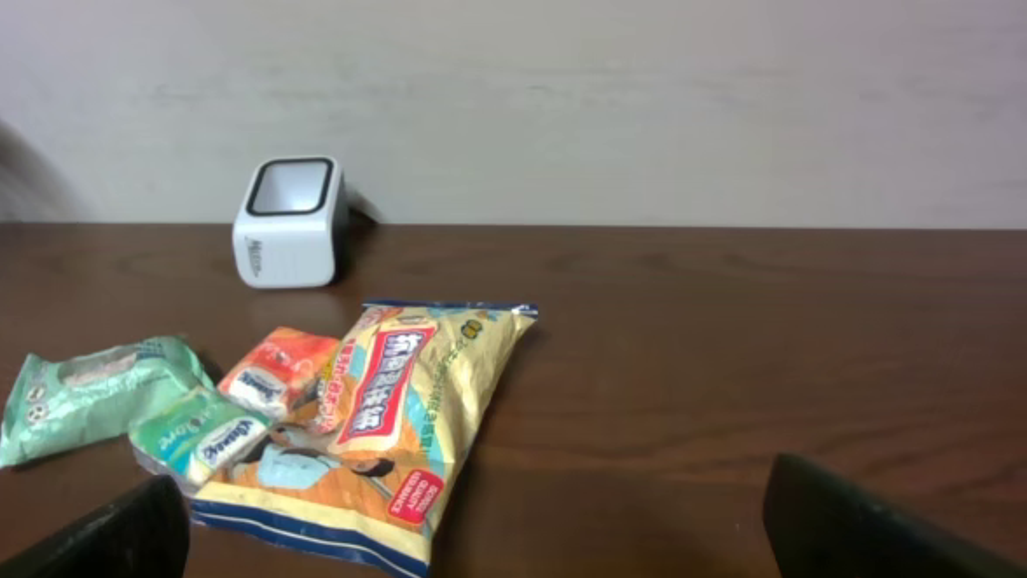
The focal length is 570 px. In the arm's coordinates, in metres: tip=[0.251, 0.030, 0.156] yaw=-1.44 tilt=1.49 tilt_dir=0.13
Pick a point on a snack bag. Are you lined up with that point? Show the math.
Snack bag: at (77, 400)
Spot straight below the gripper: below the image
Error right in the image ≈ -0.232 m
Error up in the image ≈ 0.197 m
Image right, in the arm's axes = (cos(yaw), sin(yaw)) = (cos(-1.44), sin(-1.44)) = (0.130, -0.991)
Image up, in the arm's axes = (-sin(yaw), cos(yaw)) = (0.991, 0.130)
Move = error right * image right + error up * image up = -0.232 * (0.130, -0.991) + 0.197 * (0.991, 0.130) = (0.165, 0.256) m
Goal = tip + move = (0.251, 0.030) + (0.165, 0.256) = (0.416, 0.286) m
Length of the move = sqrt(0.165^2 + 0.256^2) = 0.305 m
Lined up (within 0.02 m)? 0.305 >= 0.02, so no
